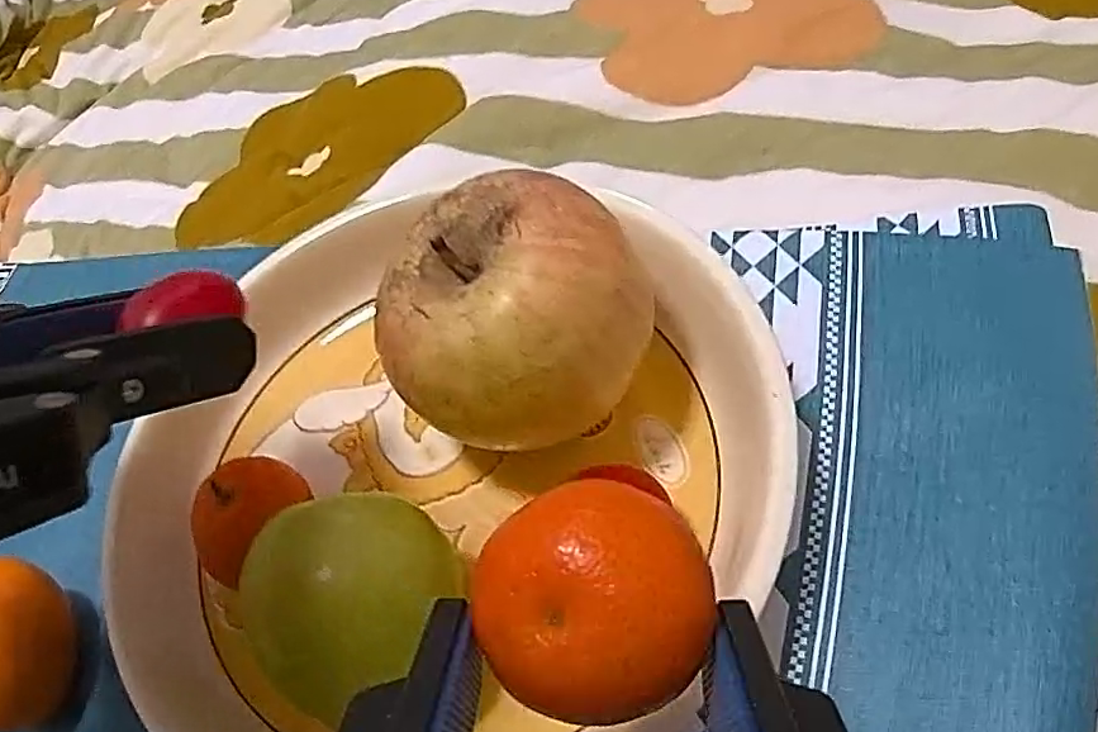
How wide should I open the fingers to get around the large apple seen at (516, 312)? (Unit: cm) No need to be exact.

Approximately 7 cm.

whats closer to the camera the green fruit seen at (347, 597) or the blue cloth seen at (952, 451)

Pretty sure it's the green fruit.

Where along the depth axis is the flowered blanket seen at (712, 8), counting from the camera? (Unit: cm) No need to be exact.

I'd estimate 63 cm.

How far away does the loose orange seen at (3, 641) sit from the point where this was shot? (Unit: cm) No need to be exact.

Roughly 18 cm from the viewpoint.

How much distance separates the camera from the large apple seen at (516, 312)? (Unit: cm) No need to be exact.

Somewhere near 17 cm.

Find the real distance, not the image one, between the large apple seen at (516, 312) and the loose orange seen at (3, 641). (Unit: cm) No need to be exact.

About 19 cm apart.

